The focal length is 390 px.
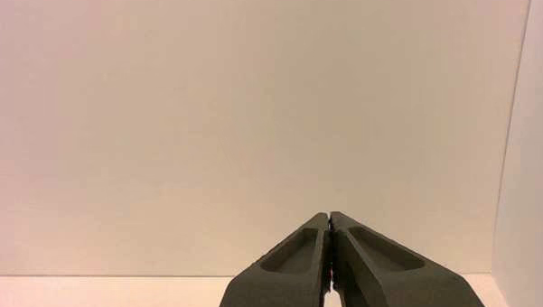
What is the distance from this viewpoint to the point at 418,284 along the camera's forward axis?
7.8cm

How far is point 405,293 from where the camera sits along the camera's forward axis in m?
0.076

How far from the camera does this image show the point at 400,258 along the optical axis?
0.093 meters

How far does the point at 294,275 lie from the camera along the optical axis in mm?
87

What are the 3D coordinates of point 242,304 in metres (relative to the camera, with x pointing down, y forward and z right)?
(0.030, 0.076, -0.005)

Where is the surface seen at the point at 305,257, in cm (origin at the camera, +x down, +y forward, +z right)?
(2.7, 9.8, 0.9)

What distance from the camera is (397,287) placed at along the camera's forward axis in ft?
0.256

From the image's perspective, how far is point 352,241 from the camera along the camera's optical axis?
0.106 m

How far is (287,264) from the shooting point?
0.309 ft

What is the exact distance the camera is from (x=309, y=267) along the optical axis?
0.092 m

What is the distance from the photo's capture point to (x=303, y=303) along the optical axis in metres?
0.075
